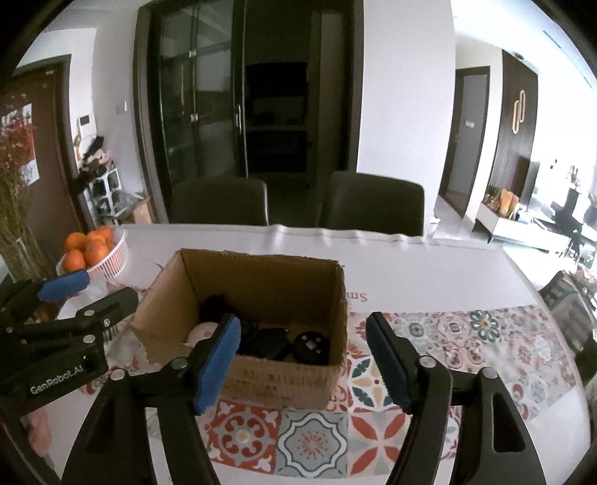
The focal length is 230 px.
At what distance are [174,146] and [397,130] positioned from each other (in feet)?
5.045

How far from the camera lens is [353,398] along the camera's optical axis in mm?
278

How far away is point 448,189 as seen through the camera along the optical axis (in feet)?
10.074

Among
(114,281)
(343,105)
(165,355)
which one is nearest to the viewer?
(165,355)

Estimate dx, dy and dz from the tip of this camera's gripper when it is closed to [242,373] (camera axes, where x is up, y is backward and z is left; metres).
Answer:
(-0.079, -0.073, 0.060)

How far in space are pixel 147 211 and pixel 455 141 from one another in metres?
4.011

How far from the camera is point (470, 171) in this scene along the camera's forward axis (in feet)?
7.983

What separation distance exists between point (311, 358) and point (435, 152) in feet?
4.786

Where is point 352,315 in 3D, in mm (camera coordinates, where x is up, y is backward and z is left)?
(-107, -405, -92)

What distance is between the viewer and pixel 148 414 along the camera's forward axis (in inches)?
8.90

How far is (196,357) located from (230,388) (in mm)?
208

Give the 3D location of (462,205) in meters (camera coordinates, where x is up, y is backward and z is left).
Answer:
(0.710, -2.572, -2.234)

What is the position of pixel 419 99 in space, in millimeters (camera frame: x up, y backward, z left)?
(932, -990, -692)

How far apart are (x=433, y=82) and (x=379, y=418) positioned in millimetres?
1578

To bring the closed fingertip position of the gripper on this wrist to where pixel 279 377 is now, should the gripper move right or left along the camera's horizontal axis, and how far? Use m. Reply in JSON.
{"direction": "left", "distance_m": 0.022}

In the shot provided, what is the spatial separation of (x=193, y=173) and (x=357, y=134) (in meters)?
1.196

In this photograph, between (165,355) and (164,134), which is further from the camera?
(164,134)

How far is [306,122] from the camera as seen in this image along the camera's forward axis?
1366mm

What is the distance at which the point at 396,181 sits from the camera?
744 millimetres

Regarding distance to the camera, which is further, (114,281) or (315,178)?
(315,178)

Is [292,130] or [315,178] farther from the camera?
[315,178]

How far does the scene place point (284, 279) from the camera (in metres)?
0.313

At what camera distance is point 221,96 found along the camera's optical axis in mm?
1168

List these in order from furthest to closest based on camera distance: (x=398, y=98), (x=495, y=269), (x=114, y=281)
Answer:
(x=398, y=98), (x=495, y=269), (x=114, y=281)

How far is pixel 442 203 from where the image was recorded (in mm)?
2833

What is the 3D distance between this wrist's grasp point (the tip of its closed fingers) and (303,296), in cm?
20.2

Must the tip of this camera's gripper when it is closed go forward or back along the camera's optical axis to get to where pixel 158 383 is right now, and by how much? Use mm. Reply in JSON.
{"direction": "back", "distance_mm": 69}
